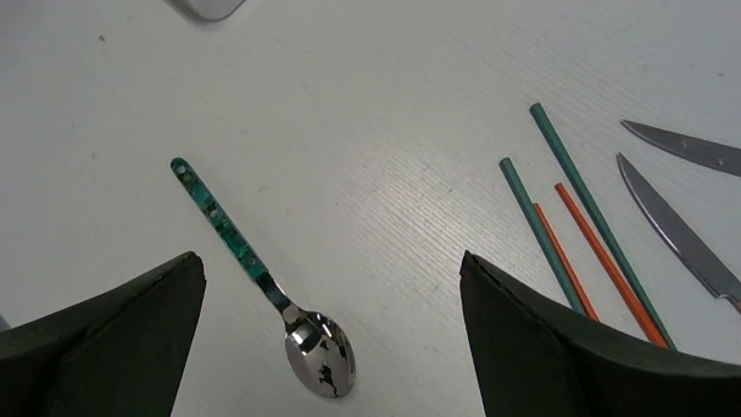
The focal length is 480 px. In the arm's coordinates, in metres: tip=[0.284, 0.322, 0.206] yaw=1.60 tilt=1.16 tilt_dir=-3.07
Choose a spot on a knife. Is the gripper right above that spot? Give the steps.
Knife: pixel (720, 156)
Spot straight below the gripper: (372, 307)
Offset right in the image ≈ 0.243 m
Offset up in the image ≈ 0.101 m
Image right, in the arm's axes = (cos(yaw), sin(yaw)) = (cos(1.60), sin(1.60)) = (-0.029, 1.000)
Image up, in the arm's axes = (-sin(yaw), cos(yaw)) = (-1.000, -0.029)
Move = offset right × image right + offset up × image up = 0.243 × (-0.029, 1.000) + 0.101 × (-1.000, -0.029) = (-0.108, 0.240) m
Target = tip + move = (0.284, 0.322) + (-0.108, 0.240) = (0.176, 0.562) m
Length of the move = √((-0.108)² + 0.240²) = 0.263 m
Lined up (within 0.02 m)? 0.263 ≥ 0.02, so no
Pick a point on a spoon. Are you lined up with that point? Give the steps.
Spoon: pixel (319, 351)
Spot straight below the gripper: (372, 307)
Offset right in the image ≈ -0.034 m
Offset up in the image ≈ -0.029 m
Image right, in the arm's axes = (cos(yaw), sin(yaw)) = (cos(1.60), sin(1.60)) = (-0.029, 1.000)
Image up, in the arm's axes = (-sin(yaw), cos(yaw)) = (-1.000, -0.029)
Move = offset right × image right + offset up × image up = -0.034 × (-0.029, 1.000) + (-0.029) × (-1.000, -0.029) = (0.030, -0.033) m
Target = tip + move = (0.284, 0.322) + (0.030, -0.033) = (0.314, 0.289) m
Length of the move = √(0.030² + (-0.033)²) = 0.045 m
Lined up (within 0.02 m)? 0.045 ≥ 0.02, so no
